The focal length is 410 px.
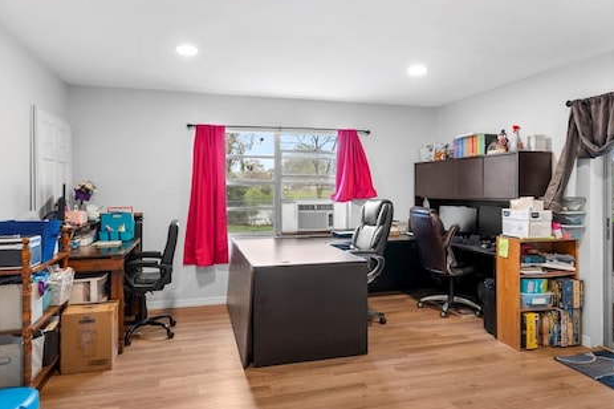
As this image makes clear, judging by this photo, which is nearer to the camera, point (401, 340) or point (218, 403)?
point (218, 403)

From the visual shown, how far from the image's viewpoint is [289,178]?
5137mm

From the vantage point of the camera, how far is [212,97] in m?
4.74

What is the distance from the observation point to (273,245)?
4.15 m

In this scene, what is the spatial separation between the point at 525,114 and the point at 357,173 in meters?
1.98

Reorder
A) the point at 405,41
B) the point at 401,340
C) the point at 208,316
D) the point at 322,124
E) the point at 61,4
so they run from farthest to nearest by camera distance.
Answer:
the point at 322,124, the point at 208,316, the point at 401,340, the point at 405,41, the point at 61,4

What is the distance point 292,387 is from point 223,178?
258 cm

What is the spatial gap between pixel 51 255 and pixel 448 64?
3467 mm

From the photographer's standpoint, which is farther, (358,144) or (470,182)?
(358,144)

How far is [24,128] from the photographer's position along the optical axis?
10.3 feet

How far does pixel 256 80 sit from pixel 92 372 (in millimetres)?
2864

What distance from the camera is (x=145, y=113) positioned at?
15.0 feet

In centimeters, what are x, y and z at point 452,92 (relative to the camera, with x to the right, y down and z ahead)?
(167, -128, 464)

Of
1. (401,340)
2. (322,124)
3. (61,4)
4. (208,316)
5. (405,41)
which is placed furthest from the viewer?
(322,124)

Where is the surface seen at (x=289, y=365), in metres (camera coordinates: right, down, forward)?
(-0.12, 1.19, 3.10)

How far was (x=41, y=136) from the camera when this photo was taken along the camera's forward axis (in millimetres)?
3405

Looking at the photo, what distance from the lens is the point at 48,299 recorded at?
292cm

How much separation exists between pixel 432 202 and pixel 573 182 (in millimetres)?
1943

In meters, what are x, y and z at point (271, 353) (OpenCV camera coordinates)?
(-0.26, 1.10, 3.09)

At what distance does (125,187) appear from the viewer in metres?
4.52

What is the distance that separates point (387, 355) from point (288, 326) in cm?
84

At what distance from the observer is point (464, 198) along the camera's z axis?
444 centimetres

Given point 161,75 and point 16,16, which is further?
point 161,75
